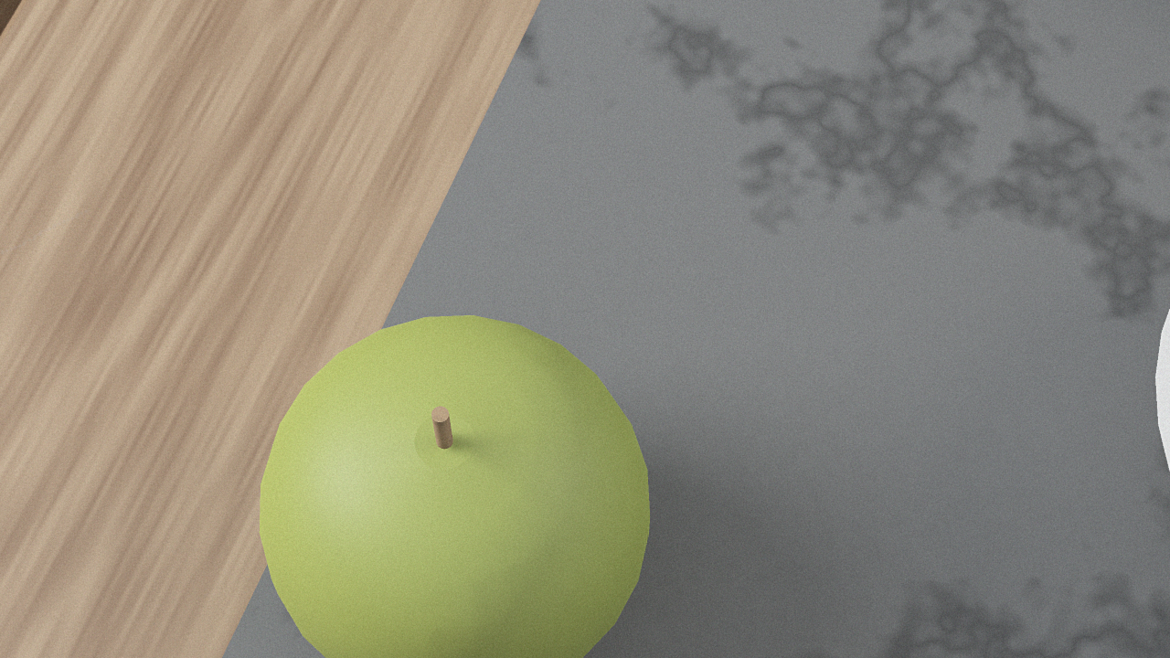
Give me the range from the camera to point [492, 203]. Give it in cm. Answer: Approximately 39.5 cm
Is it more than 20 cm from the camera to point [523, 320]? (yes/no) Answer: Yes
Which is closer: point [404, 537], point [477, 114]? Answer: Point [404, 537]
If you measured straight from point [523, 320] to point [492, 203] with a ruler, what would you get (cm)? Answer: Approximately 2.5 cm
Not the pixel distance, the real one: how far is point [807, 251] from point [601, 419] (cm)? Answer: Approximately 8.1 cm
